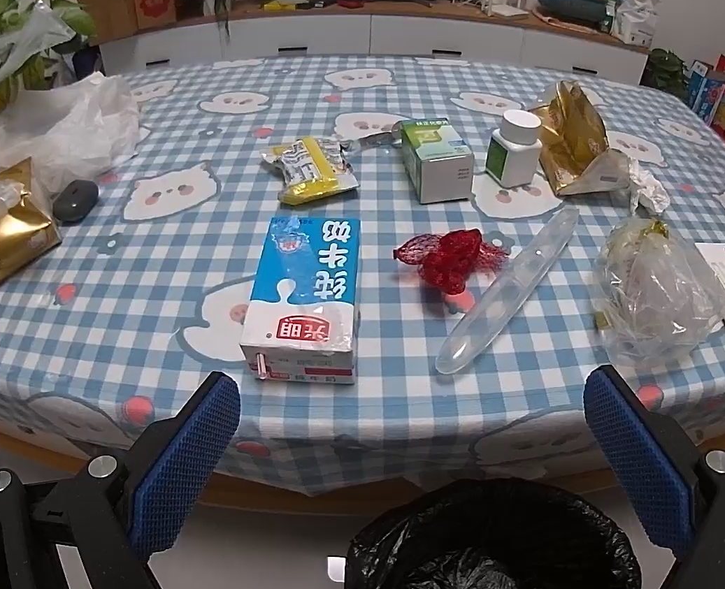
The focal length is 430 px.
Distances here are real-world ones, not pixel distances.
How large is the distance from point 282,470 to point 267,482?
39mm

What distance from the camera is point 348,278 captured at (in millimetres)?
266

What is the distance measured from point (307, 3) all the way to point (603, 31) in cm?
119.6

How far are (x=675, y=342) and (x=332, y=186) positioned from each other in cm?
30.6

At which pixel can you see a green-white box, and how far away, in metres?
(435, 159), 0.343 metres

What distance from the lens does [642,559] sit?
52.0cm

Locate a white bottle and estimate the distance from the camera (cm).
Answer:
(514, 149), 36.0 cm

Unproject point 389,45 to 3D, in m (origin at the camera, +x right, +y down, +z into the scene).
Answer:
(0.081, -0.905, 1.383)

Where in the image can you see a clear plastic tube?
(508, 300)

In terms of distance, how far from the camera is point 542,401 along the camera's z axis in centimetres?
25.2

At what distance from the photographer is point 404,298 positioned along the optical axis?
0.309 meters

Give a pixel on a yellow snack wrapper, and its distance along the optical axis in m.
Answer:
[310,165], 0.384 m

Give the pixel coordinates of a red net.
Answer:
(451, 253)

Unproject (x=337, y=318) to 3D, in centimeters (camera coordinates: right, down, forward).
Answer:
(-1.5, 1.4, 24.7)

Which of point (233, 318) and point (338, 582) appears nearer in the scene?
point (233, 318)

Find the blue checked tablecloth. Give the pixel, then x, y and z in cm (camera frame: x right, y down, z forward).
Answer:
(134, 302), at (-18.0, 1.0, 30.6)

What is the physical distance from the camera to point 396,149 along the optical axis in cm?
43.9

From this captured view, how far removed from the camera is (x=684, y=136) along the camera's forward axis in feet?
1.660

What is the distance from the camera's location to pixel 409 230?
356 mm

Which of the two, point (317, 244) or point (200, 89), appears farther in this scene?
point (200, 89)

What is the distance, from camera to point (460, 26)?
1.304 m

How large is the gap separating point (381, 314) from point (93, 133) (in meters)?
0.379

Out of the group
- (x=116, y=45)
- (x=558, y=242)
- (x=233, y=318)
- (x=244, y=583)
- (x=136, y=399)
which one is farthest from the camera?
(x=116, y=45)
